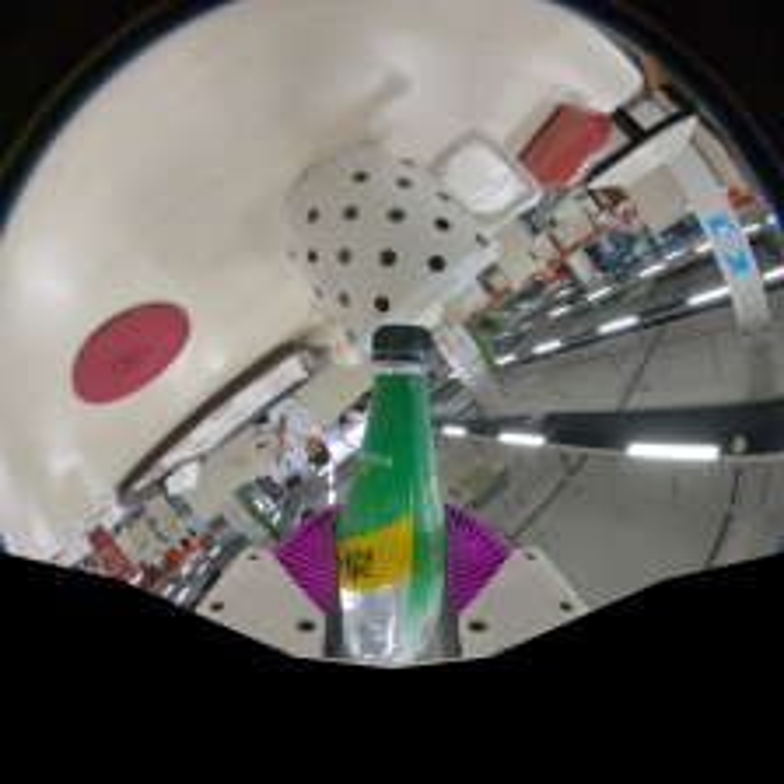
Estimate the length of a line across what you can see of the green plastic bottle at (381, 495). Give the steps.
Real span ≈ 3.4 cm
Edges: (348, 495), (439, 495)
Span in the image = 439 − 348 = 91 px
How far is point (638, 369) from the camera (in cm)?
376.4
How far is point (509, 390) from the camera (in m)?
6.68
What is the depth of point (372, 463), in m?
0.11
